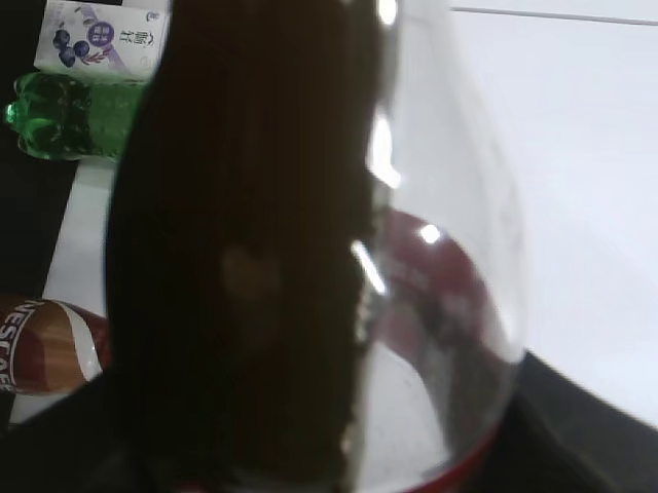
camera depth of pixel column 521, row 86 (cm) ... 35.8
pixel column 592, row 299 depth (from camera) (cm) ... 33.0
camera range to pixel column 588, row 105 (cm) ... 34.8
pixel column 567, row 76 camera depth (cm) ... 35.3
